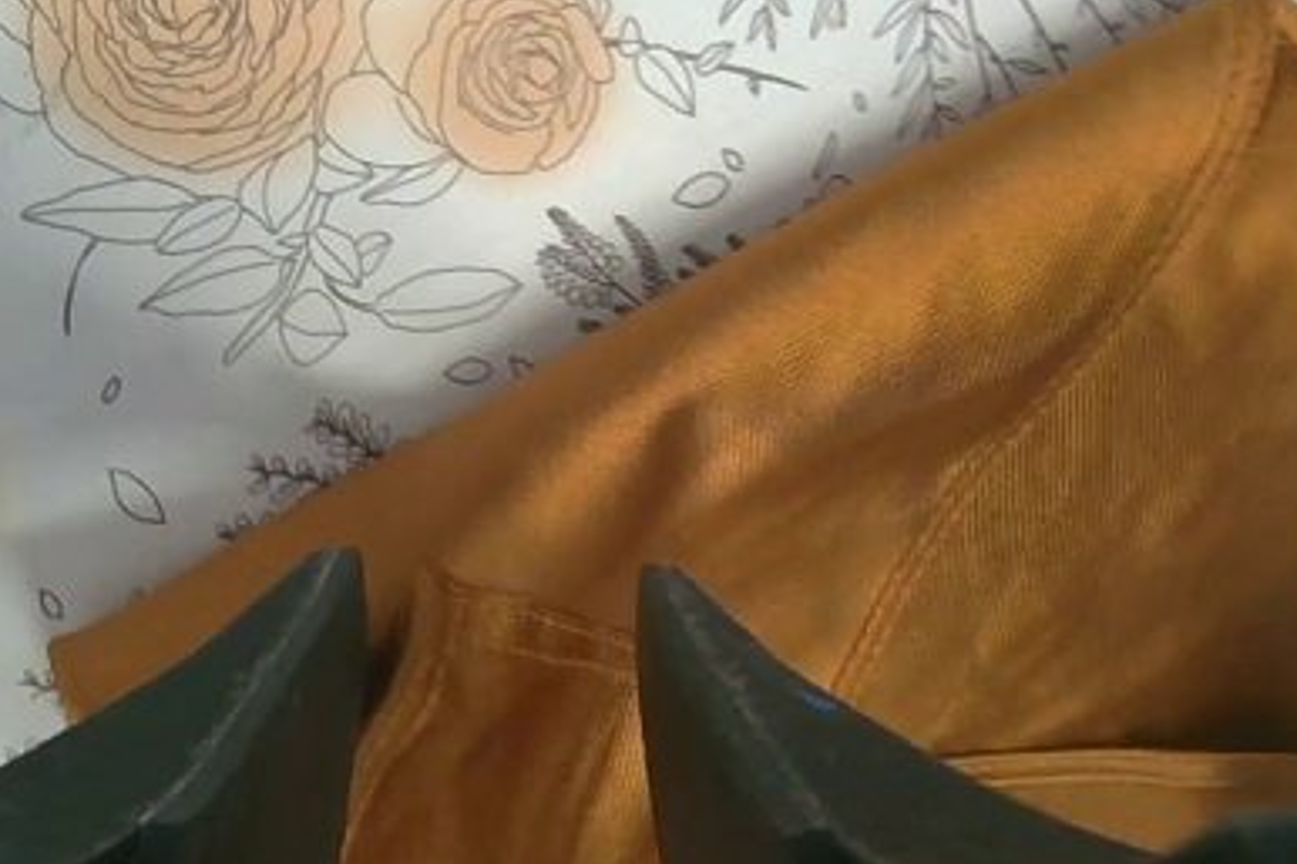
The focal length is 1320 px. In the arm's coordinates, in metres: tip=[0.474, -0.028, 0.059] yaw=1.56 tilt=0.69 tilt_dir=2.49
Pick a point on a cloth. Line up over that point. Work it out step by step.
Cloth: at (1164, 418)
Where the gripper would land: (429, 526)
Error right in the picture: about 0.151 m
Error up in the picture: about -0.011 m (as if seen from straight overhead; perspective puts the point's pixel above the landing spot)
Picture right, in the arm's axes = (cos(yaw), sin(yaw)) = (cos(1.56), sin(1.56)) = (0.011, 1.000)
Picture up, in the arm's axes = (-sin(yaw), cos(yaw)) = (-1.000, 0.011)
Move = error right * picture right + error up * picture up = 0.151 * (0.011, 1.000) + (-0.011) * (-1.000, 0.011) = (0.013, 0.151) m
New position = tip + move = (0.474, -0.028) + (0.013, 0.151) = (0.487, 0.123) m
Distance to move = sqrt(0.013^2 + 0.151^2) = 0.152 m
Lined up already (within 0.02 m)? 0.152 >= 0.02, so no
